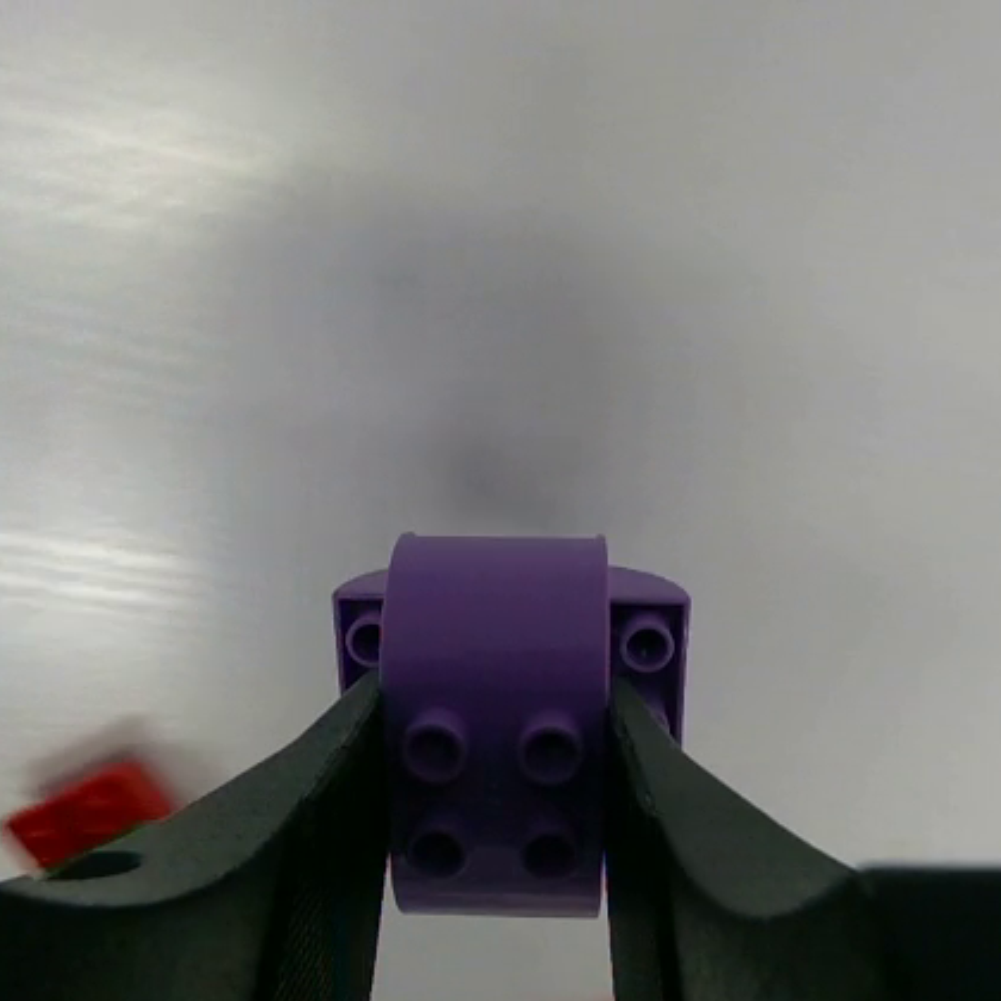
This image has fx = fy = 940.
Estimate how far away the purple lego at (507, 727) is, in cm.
13.6
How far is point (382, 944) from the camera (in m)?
0.293
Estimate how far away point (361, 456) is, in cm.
24.3
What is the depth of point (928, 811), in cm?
34.7
